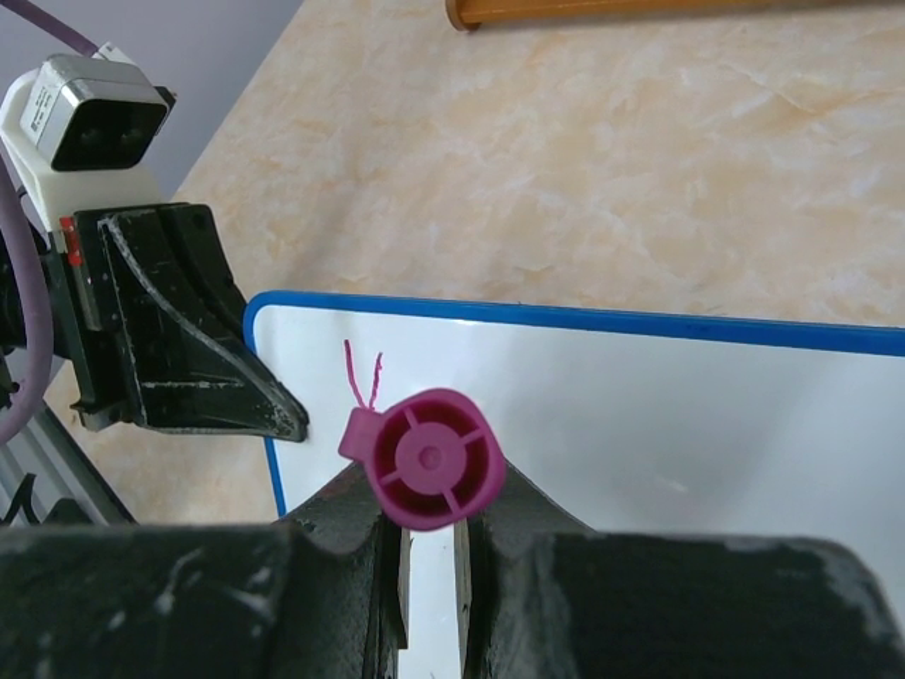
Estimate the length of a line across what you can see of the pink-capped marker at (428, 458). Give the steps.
Actual size ≈ 2.4 cm
Opposite edges: (348, 423), (500, 490)
Size in the image = √((500 − 348)² + (490 − 423)²) = 166 px
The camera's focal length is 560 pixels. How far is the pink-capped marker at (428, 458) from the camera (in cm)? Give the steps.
Depth = focal length × actual size / size in the image = 560 × 2.4 / 166 = 8.1 cm
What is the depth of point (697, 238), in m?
0.314
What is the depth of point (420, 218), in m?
0.422
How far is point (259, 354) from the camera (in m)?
0.245
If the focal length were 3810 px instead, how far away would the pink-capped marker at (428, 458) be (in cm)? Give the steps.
Depth = focal length × actual size / size in the image = 3810 × 2.4 / 166 = 55.1 cm
